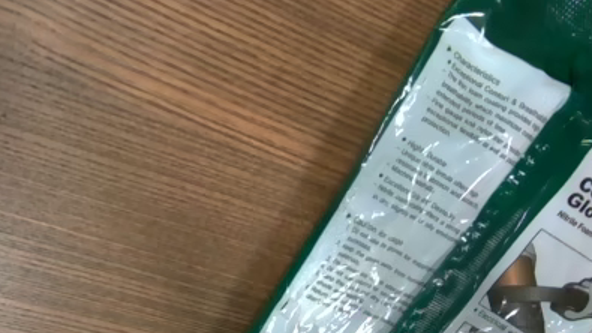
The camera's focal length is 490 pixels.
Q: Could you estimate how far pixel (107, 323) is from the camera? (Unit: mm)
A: 189 millimeters.
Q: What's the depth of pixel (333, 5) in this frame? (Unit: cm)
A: Somewhere near 17.7 centimeters.
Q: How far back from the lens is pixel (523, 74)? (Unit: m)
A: Somewhere near 0.182 meters.
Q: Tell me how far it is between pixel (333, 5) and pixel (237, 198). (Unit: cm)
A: About 7.8 centimeters.
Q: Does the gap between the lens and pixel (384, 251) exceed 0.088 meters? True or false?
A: True.
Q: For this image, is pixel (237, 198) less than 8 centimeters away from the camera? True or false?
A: False.
